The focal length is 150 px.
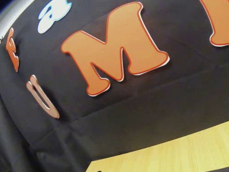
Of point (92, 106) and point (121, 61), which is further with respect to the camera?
point (92, 106)

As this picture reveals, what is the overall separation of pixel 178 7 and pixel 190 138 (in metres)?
0.60

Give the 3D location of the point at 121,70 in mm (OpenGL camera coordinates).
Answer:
(23, 61, -517)

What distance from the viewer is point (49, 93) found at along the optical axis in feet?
2.23

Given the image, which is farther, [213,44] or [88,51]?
[88,51]

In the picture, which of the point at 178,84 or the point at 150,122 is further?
the point at 150,122

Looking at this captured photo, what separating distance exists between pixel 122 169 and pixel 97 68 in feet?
1.67

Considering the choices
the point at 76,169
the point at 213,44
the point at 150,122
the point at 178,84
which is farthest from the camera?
the point at 76,169

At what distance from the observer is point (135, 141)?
2.077 feet

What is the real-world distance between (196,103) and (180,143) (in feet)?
0.72

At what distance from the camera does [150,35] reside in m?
0.45

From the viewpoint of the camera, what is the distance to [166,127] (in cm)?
55.8

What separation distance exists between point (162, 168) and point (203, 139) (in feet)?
0.72

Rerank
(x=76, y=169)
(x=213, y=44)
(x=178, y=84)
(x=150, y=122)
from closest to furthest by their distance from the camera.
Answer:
1. (x=213, y=44)
2. (x=178, y=84)
3. (x=150, y=122)
4. (x=76, y=169)

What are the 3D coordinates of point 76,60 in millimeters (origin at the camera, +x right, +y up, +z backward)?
(-156, 118, -561)

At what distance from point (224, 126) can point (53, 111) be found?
2.735ft

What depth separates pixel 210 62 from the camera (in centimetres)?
41.2

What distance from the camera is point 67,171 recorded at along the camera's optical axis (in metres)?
0.88

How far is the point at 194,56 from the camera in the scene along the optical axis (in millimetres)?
423

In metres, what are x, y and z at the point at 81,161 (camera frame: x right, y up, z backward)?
(-0.266, -0.531, -0.847)

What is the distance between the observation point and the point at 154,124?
56.7cm

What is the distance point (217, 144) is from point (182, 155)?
14.9cm

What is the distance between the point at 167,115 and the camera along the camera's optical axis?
53.3cm
